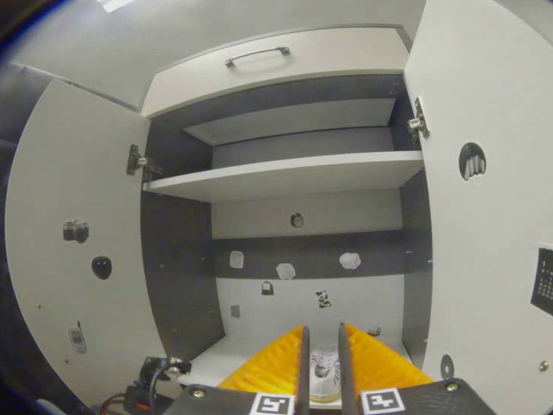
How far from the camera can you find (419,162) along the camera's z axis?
0.305m

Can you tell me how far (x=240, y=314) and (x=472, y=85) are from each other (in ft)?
2.321

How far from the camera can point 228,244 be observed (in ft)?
2.118

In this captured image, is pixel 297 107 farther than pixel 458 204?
Yes

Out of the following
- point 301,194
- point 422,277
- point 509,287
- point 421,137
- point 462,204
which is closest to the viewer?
point 509,287

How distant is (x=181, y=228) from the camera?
0.538 meters

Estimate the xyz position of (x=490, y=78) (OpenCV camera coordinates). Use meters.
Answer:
(0.143, -0.111, 0.098)

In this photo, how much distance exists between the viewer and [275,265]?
0.596 metres

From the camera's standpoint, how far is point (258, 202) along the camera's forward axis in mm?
638

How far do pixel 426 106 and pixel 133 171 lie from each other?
48.3 centimetres

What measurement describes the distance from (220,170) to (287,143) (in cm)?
30.0

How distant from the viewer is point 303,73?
0.337m

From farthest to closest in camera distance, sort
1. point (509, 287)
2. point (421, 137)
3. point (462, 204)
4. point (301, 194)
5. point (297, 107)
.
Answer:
1. point (301, 194)
2. point (297, 107)
3. point (421, 137)
4. point (462, 204)
5. point (509, 287)

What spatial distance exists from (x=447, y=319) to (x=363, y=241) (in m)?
0.344

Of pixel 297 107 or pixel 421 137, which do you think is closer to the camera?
pixel 421 137

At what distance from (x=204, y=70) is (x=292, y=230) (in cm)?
46.4

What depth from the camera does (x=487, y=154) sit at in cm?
12.8

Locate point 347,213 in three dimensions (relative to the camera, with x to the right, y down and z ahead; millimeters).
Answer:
(168, 14, 561)

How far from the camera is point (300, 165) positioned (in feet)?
1.127

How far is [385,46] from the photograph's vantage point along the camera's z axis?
0.304 m

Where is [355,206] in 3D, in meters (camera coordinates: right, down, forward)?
(0.188, -0.005, 0.557)

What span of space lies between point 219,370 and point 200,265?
298 millimetres

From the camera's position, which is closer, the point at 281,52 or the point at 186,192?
the point at 281,52
